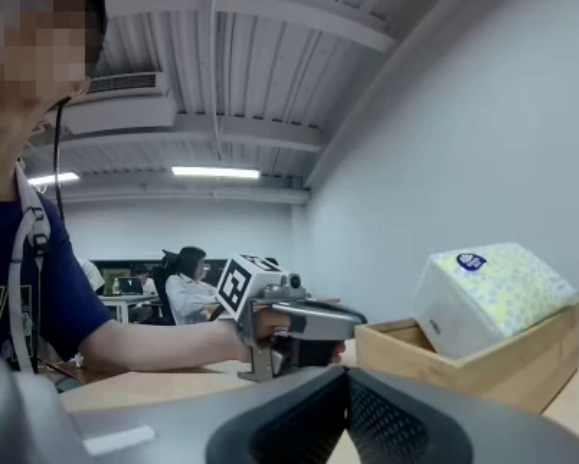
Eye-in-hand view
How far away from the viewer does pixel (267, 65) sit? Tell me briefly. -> Pixel (267, 65) appears at a camera distance of 2.358 m.
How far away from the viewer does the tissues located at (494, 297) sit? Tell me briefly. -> The tissues located at (494, 297) appears at a camera distance of 0.099 m.
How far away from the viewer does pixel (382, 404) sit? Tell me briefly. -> Pixel (382, 404) appears at a camera distance of 0.061 m.
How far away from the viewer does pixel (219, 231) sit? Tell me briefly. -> Pixel (219, 231) appears at a camera distance of 4.703 m.
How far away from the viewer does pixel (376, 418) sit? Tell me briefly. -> Pixel (376, 418) appears at a camera distance of 0.062 m.
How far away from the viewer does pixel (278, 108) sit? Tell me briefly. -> Pixel (278, 108) appears at a camera distance of 3.086 m.
